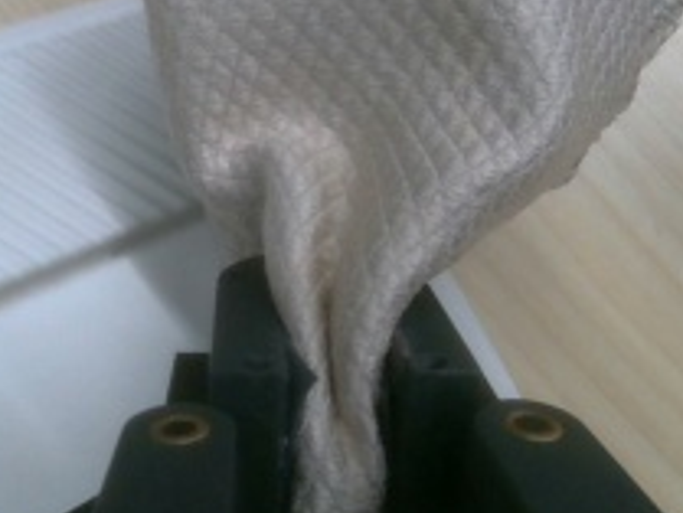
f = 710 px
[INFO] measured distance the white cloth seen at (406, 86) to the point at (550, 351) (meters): 0.085
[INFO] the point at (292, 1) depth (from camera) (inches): 3.3
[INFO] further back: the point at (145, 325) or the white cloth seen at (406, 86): point at (145, 325)
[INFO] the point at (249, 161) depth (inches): 3.5
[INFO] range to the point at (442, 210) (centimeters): 8.4
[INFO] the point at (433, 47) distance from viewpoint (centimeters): 8.4
